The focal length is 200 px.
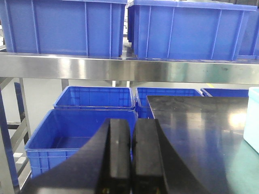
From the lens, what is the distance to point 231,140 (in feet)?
1.254

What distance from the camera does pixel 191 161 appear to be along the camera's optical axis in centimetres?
32.2

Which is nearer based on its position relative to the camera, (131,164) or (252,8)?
(131,164)

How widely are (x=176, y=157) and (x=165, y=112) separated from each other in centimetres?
40.2

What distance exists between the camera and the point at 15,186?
26.17 inches

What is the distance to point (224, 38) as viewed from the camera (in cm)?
59.2

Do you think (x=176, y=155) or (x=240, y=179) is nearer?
(x=176, y=155)

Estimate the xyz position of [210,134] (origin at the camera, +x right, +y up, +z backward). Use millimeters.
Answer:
(166, -93, -398)

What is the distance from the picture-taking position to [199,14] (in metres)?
0.563

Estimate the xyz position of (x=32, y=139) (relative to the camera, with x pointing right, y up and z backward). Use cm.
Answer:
(-34.3, -19.3, -74.3)

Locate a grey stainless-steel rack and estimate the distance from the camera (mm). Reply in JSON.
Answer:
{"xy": [80, 66], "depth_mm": 528}

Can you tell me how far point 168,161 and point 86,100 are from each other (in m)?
1.264

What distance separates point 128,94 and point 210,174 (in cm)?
108.3

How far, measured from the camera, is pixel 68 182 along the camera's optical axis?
0.201 feet

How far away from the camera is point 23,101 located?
48.95 inches

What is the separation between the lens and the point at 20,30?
1.741 ft

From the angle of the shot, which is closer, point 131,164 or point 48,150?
point 131,164

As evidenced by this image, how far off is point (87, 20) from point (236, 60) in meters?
0.459
